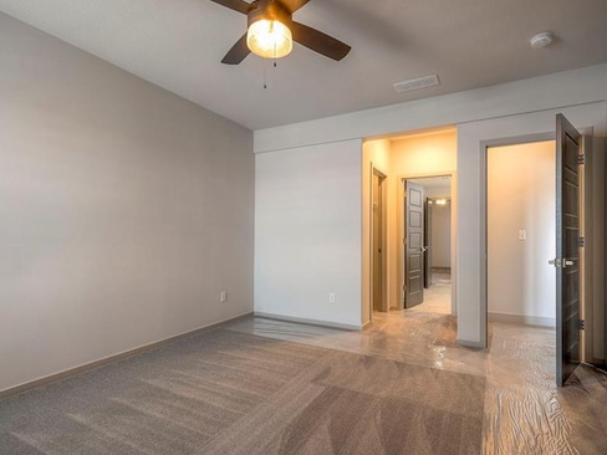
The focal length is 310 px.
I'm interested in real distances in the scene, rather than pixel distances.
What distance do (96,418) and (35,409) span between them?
1.63ft

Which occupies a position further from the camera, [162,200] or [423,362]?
[162,200]

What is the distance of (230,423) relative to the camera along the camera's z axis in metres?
2.02

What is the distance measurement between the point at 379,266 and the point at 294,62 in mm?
3279

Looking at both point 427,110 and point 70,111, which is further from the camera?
point 427,110

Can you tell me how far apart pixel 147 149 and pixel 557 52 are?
396 centimetres

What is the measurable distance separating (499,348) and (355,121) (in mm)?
3154

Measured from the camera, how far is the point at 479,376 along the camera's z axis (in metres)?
2.64

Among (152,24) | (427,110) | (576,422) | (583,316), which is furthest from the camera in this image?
(427,110)

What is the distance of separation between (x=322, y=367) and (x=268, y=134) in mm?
3385

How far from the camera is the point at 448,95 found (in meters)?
3.52

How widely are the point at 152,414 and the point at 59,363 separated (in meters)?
1.13

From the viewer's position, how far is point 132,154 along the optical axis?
3.24 meters

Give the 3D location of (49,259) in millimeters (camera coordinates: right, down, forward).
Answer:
(-2055, 260, 2593)

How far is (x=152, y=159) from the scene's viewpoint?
11.2 ft

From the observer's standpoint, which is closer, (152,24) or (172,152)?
(152,24)

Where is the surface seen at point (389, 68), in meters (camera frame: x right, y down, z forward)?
(0.84, -1.52, 3.02)

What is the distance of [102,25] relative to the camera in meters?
2.50

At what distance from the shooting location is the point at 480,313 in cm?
332

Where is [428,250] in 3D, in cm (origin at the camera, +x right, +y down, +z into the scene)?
(291, 54, 716)

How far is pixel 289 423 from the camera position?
2000 mm

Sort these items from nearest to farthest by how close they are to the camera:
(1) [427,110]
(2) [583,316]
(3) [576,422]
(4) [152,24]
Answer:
(3) [576,422] < (4) [152,24] < (2) [583,316] < (1) [427,110]

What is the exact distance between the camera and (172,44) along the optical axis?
8.87ft
